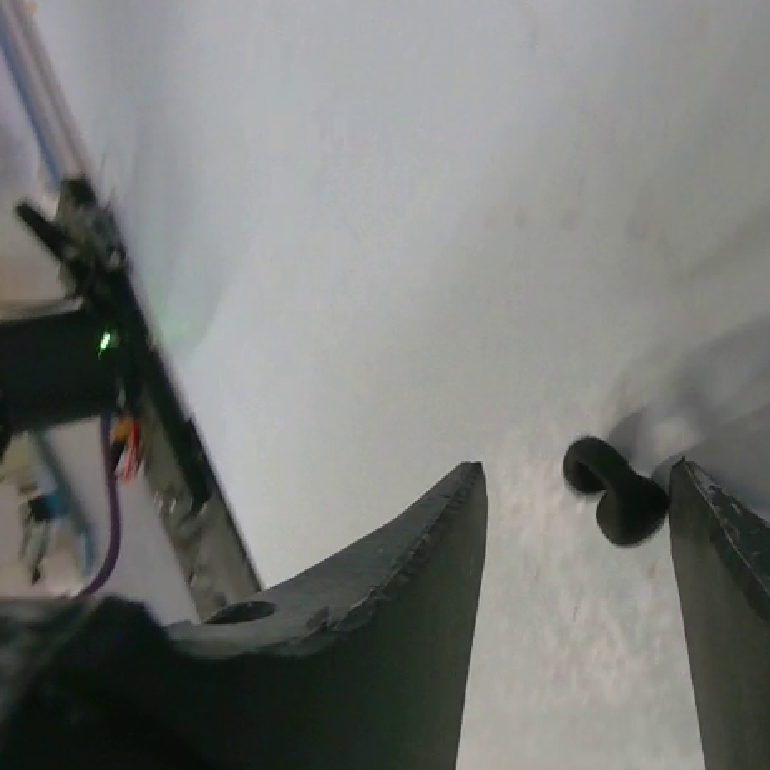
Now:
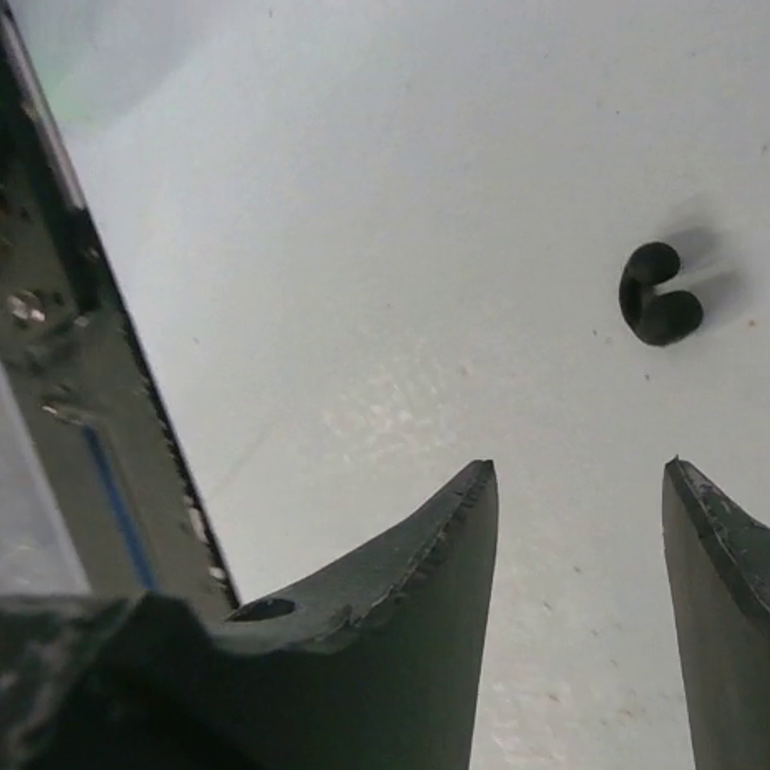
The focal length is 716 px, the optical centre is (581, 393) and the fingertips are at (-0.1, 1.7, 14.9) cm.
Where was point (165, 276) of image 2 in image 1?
[242, 474]
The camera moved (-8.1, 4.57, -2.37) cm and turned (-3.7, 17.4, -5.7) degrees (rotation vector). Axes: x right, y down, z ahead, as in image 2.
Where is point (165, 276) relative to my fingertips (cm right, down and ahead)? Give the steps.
Same point in image 1: (242, 474)
Lens distortion: small
Without the rotation = (242, 474) rotated by (3.7, -17.4, 5.7) degrees = (-84, 386)
Shift in x = -84 - 165 = -249 px
Pixels from centre = -84 - 581 = -665 px
Depth = (focal length * move right - pixels from centre * move ahead) / shift = (716 * (-8.1) - (-665) * (-2.37)) / (-249) = (-5799.6 - 1576.05) / (-249) = -7375.65 / (-249) = 29.6 cm
Right of the camera ≈ -17.4 cm
Down from the camera ≈ -4.9 cm
From the fingertips = (right, down, depth) - fingertips = (-17.4, -4.9, 29.6) - (-0.1, 1.7, 14.9) = (-17.3, -6.6, 14.7) cm
Between the fingers? no
